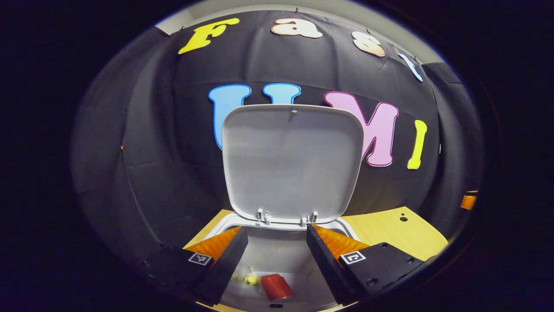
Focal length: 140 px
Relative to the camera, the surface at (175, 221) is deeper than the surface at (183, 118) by 10.4 centimeters.
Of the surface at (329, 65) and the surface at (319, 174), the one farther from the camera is the surface at (329, 65).
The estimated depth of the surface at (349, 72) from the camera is 37.9 centimeters.
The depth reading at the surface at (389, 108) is 39.4 centimeters.
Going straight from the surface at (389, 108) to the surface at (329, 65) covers 31.6 centimeters.
